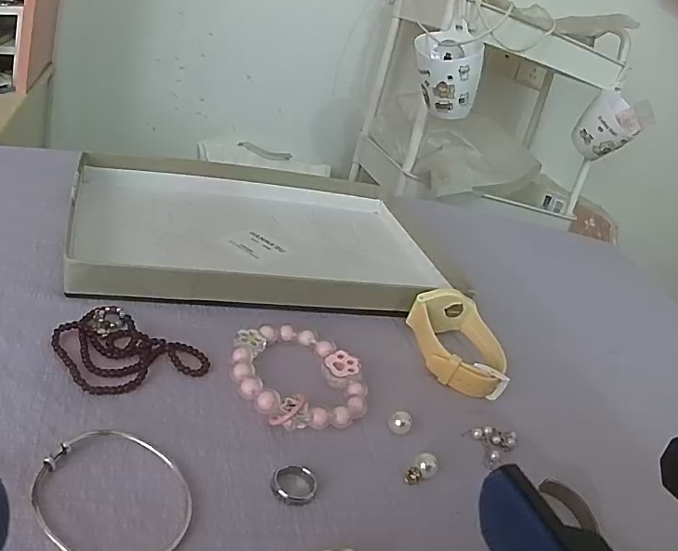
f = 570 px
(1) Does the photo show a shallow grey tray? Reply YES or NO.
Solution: YES
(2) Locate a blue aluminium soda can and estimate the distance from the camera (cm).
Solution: No blue aluminium soda can visible
